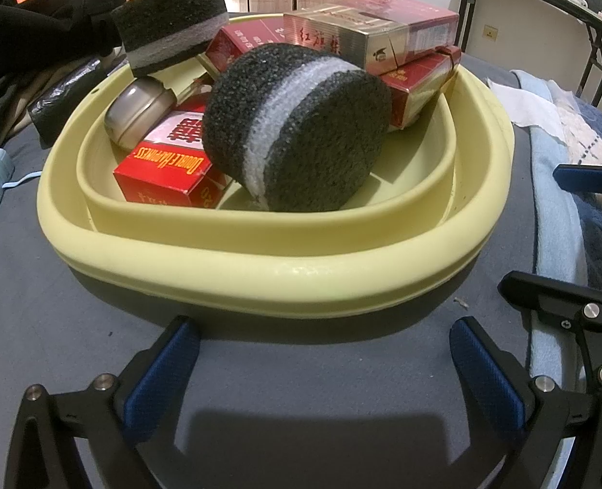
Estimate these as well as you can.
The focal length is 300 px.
What is the distance between the point at (x=181, y=380) and the small metal tin at pixel (x=138, y=110), measured point to point (m)? No need to be exact.
Approx. 0.13 m.
Could you estimate how far the point at (x=262, y=347) is from the camera (m)? No need to be exact.
Approx. 0.11 m.
Tell me how far into the scene the small metal tin at pixel (x=138, y=110) sits, measured from the camera. [m] No need to be exact.
Approx. 0.12 m.
Looking at this photo, what's the depth of the point at (x=164, y=137) (m)? No need to be exact.
Approx. 0.13 m.
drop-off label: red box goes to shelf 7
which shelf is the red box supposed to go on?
shelf 7
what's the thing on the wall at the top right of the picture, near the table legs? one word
outlet
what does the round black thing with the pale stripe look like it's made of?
some kind of foam or sponge
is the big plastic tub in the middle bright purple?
no, the tub is pale yellow.
